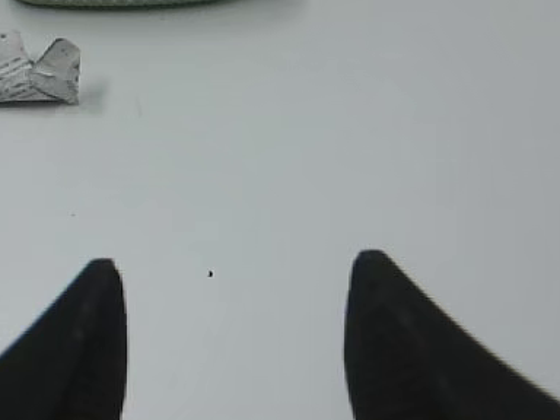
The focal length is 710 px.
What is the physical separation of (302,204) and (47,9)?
24.1 centimetres

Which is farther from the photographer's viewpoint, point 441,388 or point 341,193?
point 341,193

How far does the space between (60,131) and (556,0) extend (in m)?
0.34

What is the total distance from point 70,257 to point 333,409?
155 mm

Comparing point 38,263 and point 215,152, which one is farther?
point 215,152

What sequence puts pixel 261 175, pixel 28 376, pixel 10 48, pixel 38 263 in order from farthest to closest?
pixel 10 48
pixel 261 175
pixel 38 263
pixel 28 376

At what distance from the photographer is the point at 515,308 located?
0.37 m

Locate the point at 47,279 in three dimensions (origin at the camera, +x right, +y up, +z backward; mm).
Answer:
(-121, -36, -370)

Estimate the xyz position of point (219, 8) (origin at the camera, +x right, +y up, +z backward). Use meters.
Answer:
(-0.042, 0.142, -0.493)

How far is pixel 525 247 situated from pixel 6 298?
270 millimetres

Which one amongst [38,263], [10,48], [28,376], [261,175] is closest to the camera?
[28,376]

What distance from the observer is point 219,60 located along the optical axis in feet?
1.52

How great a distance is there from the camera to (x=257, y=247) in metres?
0.38

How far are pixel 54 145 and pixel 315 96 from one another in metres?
0.16

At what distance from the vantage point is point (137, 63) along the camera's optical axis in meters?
0.46

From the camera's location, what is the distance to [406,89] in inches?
17.67

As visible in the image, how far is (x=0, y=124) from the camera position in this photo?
16.88 inches

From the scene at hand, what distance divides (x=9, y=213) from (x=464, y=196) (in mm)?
253

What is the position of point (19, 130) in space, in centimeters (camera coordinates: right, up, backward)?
(-15.8, 4.8, -42.7)

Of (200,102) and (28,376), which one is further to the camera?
(200,102)

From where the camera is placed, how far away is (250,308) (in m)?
0.36

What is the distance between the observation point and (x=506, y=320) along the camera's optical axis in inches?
14.32

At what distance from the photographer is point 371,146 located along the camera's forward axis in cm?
42.3
